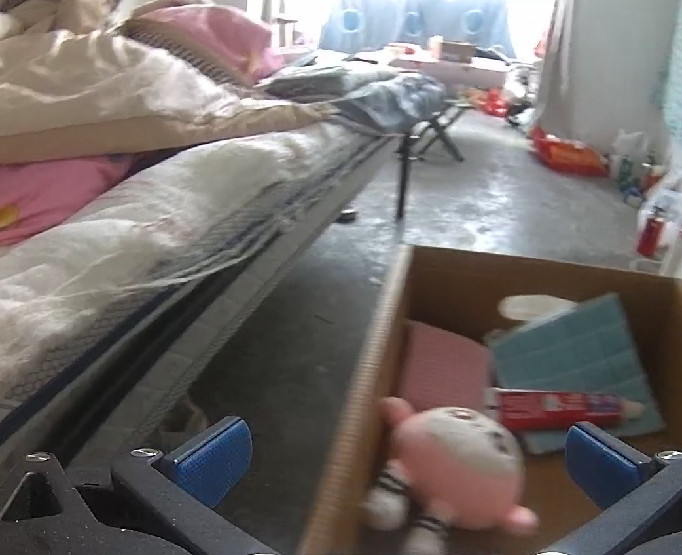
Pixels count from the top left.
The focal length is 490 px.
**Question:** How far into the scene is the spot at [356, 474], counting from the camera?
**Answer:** 24.5 centimeters.

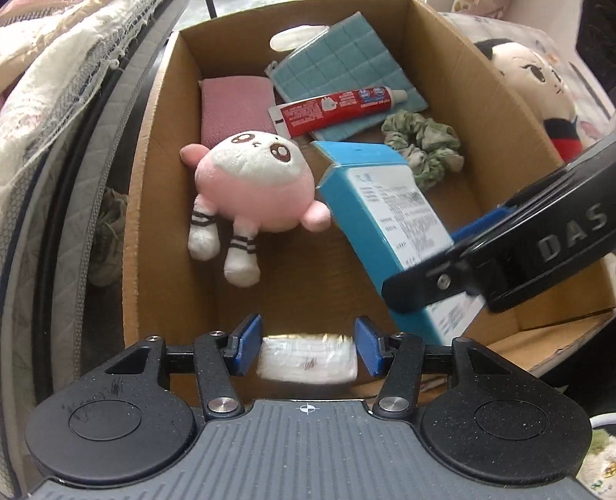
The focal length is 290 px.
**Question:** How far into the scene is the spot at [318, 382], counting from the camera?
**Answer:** 13.9 centimeters.

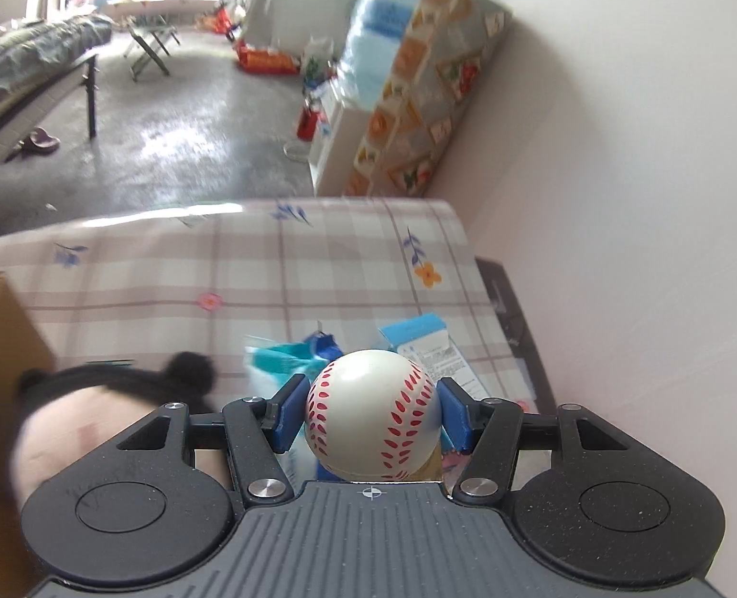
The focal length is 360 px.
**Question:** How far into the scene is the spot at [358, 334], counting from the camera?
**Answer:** 33.8 centimeters.

